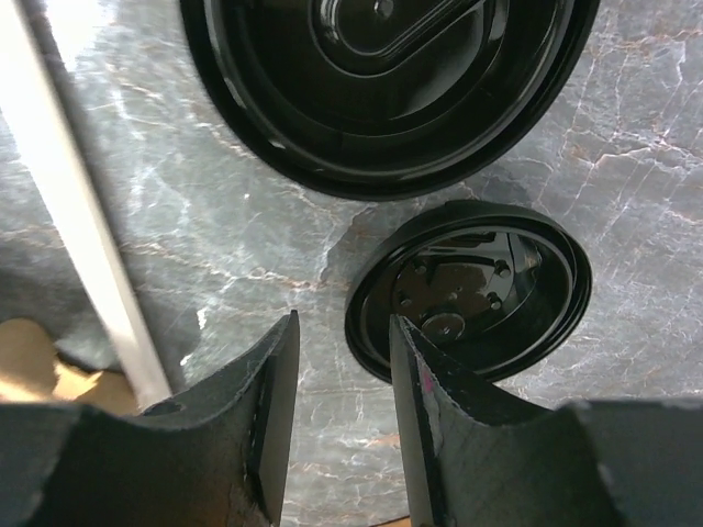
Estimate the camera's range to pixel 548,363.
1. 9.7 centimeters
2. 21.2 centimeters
2. 21.2 centimeters
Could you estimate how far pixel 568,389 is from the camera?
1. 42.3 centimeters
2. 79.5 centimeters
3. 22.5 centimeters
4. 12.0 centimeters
3. 22.5 centimeters
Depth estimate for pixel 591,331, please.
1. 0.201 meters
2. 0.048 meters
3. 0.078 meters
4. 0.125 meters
1. 0.201 meters
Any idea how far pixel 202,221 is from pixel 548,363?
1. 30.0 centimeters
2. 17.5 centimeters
2. 17.5 centimeters
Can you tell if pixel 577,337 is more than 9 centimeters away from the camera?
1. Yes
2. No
1. Yes
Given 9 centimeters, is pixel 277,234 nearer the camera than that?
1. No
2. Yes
1. No
